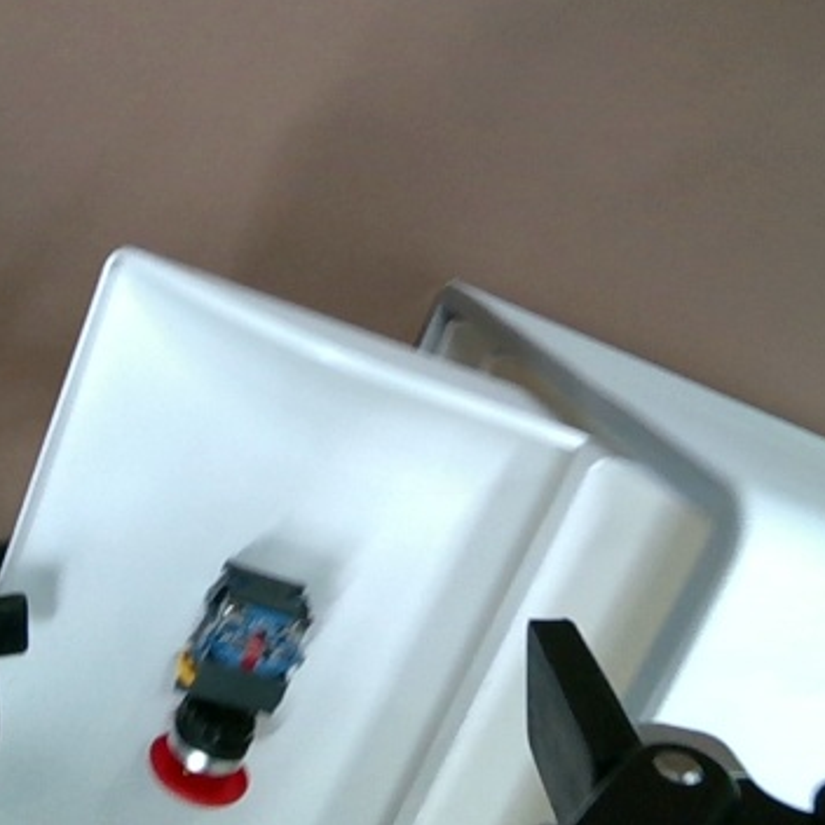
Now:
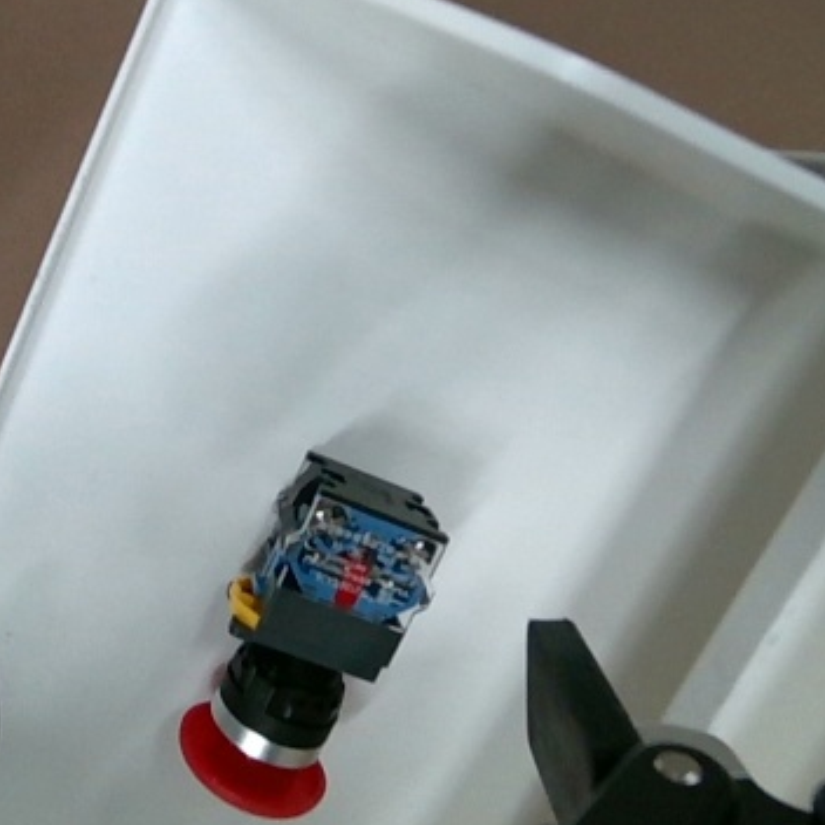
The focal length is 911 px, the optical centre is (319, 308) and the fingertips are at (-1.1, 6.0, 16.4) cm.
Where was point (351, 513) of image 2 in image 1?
[248, 607]
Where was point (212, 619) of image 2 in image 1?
[166, 679]
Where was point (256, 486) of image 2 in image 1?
[193, 585]
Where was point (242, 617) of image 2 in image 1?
[183, 677]
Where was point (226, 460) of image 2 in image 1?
[172, 569]
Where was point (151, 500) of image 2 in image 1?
[122, 602]
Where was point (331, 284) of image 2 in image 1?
[234, 454]
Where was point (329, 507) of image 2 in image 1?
[234, 604]
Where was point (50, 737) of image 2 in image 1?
[63, 762]
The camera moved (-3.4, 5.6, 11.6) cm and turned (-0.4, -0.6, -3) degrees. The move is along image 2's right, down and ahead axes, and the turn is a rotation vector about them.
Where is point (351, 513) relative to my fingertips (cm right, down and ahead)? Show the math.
In image 1: (248, 607)
Lens distortion: small
Without the rotation = (248, 607) rotated by (0.4, 0.6, 3) degrees = (242, 596)
Disparity in x = 242 - 351 = -109 px
Pixels from centre = 242 - 319 = -77 px
Depth = (focal length * move right - pixels from centre * move ahead) / disparity = (911 * (-3.4) - (-77) * 11.6) / (-109) = (-3097.4 - (-893.2)) / (-109) = -2204.2 / (-109) = 20.2 cm
Right of the camera = (x - centre x) * depth / focal length = (351 - 319) * 20.2 / 911 = 0.7 cm
Down from the camera = (y - centre y) * depth / focal length = (513 - 308) * 20.2 / 911 = 4.5 cm
From the fingertips = (right, down, depth) - fingertips = (0.7, 4.5, 20.2) - (-1.1, 6.0, 16.4) = (1.8, -1.5, 3.8) cm
Would closing now pinch that exact spot? no
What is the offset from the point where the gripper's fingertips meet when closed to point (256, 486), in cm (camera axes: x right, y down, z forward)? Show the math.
In image 1: (193, 585)
Lens distortion: small
Without the rotation = (193, 585) rotated by (0.4, 0.6, 3) degrees = (189, 571)
Disparity in y = 571 - 486 = 85 px
Pixels from centre = 571 - 308 = 263 px
Depth = (focal length * move down - pixels from centre * move ahead) / disparity = (911 * 5.6 - 263 * 11.6) / 85 = (5101.6 - 3050.8) / 85 = 2050.8 / 85 = 24.1 cm
Right of the camera = (x - centre x) * depth / focal length = (256 - 319) * 24.1 / 911 = -1.7 cm
Down from the camera = (y - centre y) * depth / focal length = (486 - 308) * 24.1 / 911 = 4.7 cm
From the fingertips = (right, down, depth) - fingertips = (-1.7, 4.7, 24.1) - (-1.1, 6.0, 16.4) = (-0.6, -1.3, 7.7) cm
Would closing now pinch that exact spot? no
